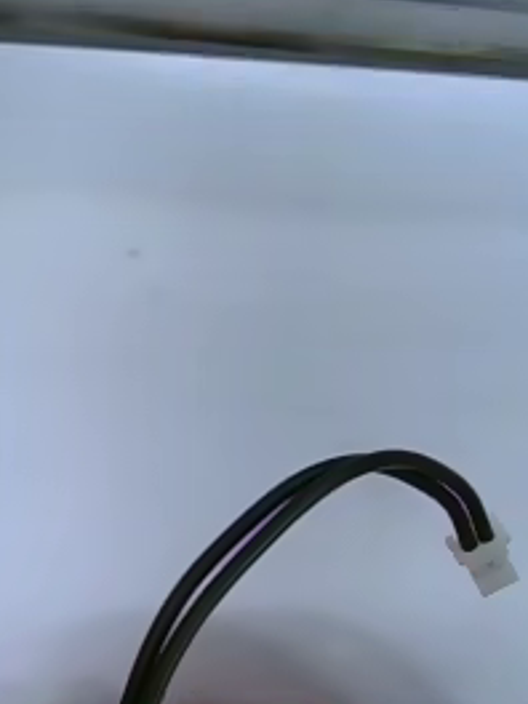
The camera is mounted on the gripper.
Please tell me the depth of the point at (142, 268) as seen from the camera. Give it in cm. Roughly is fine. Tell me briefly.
About 16 centimeters.

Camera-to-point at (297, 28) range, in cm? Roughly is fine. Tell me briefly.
The depth is 16 centimeters.

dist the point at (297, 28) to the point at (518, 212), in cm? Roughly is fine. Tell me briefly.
About 5 centimeters.

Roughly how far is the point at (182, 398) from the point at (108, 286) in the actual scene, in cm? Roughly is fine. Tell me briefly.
It's about 2 centimeters.

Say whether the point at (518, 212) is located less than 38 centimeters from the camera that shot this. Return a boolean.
true

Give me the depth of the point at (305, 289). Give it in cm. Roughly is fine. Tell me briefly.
Roughly 17 centimeters.

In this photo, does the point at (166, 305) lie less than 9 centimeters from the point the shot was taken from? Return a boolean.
false

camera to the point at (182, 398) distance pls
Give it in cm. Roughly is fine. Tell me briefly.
Somewhere near 17 centimeters.

